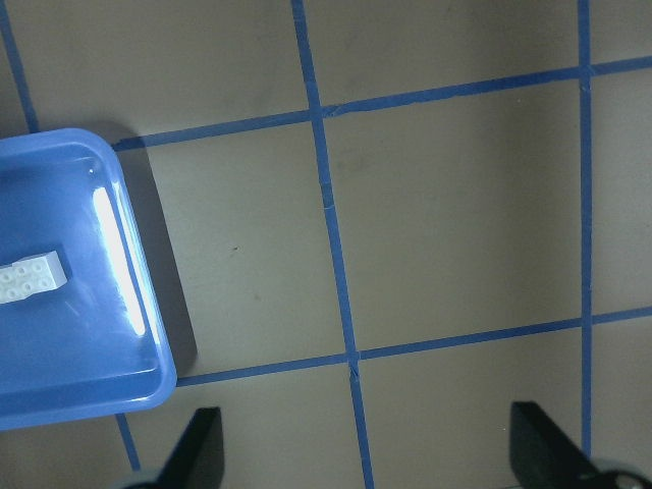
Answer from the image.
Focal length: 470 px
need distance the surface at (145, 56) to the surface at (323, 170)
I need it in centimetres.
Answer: Estimated: 17.9 cm.
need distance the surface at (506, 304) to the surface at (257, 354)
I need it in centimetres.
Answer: Estimated: 25.5 cm.
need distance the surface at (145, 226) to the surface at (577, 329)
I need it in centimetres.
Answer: Estimated: 43.8 cm.
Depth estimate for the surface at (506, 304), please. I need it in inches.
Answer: Roughly 18.6 in from the viewpoint.
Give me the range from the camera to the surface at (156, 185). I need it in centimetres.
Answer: Depth: 43.1 cm.
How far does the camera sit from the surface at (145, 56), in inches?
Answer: 15.8 in or so.
